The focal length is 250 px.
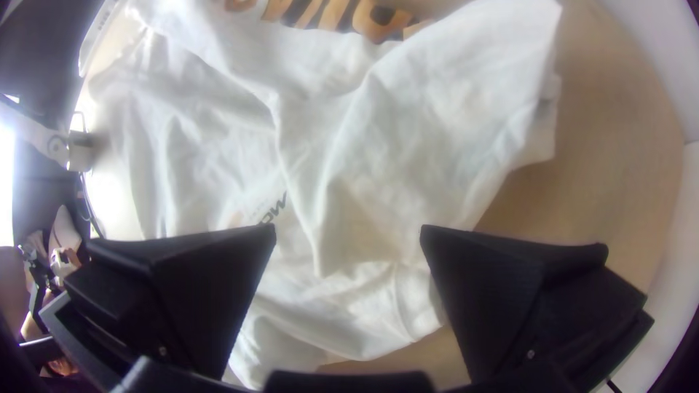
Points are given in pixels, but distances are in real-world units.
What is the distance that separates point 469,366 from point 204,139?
0.266m

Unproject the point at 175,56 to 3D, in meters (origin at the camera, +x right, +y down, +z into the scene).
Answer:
(-0.225, -0.142, 0.240)

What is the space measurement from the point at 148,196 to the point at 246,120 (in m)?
0.159

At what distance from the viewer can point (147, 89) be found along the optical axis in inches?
10.06

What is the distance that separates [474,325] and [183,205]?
0.270 metres

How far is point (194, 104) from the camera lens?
8.65 inches

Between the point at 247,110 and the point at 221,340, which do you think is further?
the point at 247,110

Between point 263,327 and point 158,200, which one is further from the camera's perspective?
point 158,200

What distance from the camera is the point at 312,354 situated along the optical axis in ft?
0.593

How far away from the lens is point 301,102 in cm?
17.4

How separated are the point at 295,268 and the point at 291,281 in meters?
0.016

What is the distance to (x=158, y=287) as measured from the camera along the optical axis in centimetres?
4.0

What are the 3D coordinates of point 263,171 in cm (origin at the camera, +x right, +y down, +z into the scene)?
(-7.4, 0.4, 20.3)

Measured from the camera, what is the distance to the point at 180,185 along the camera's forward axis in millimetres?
220

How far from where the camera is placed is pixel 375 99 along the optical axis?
131mm

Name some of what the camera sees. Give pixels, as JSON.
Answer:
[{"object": "bunched t-shirt", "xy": [437, 137]}]

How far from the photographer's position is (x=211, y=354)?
0.178 feet

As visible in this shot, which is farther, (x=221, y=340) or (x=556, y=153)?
(x=556, y=153)
